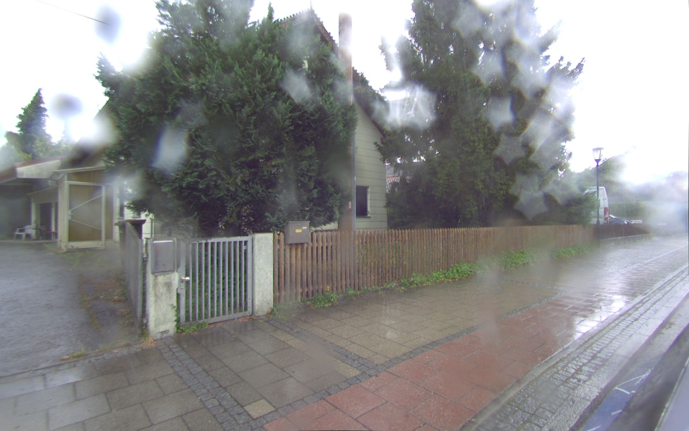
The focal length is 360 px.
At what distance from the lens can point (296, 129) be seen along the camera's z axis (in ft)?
16.5

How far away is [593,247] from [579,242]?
4.72 feet

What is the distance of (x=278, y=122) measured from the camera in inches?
186

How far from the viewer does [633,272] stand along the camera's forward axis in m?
8.40

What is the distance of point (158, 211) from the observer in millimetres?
5989

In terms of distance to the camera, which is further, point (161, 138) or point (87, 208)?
point (87, 208)

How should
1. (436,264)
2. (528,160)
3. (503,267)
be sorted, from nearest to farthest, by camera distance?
1. (436,264)
2. (503,267)
3. (528,160)

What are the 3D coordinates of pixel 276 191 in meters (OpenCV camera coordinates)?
(-0.93, -0.27, 5.19)

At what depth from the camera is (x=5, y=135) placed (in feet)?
90.7

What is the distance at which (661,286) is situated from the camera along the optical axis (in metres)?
6.91

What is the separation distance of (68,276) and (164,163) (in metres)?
3.63

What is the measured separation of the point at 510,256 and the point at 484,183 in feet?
6.55

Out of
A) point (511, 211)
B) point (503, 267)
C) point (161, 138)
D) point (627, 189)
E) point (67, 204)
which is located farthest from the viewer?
point (627, 189)

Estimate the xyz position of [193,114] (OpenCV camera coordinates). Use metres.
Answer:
(-1.87, -1.19, 4.55)

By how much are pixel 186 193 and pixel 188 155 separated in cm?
60

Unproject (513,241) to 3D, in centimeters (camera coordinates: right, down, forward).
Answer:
(481, 80, 989)

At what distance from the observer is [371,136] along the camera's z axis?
13729 mm

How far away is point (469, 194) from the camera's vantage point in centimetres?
987

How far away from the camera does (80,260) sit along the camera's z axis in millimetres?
8388

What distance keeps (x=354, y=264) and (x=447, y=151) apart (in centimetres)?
482

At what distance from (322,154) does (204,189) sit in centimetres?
181

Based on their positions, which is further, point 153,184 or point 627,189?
point 627,189
